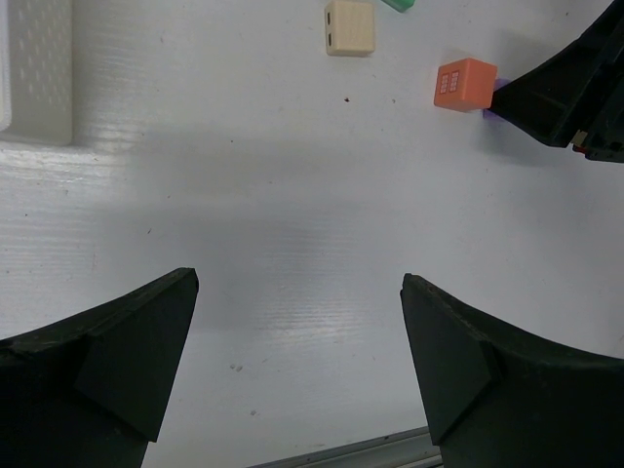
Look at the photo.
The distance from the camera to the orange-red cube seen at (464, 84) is 0.27 m.
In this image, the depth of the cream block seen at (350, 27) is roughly 0.24 m.
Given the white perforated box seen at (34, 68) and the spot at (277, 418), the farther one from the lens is the spot at (277, 418).
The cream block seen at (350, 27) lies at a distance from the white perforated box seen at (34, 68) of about 0.18 m.
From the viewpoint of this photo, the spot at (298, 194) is 0.26 m away.
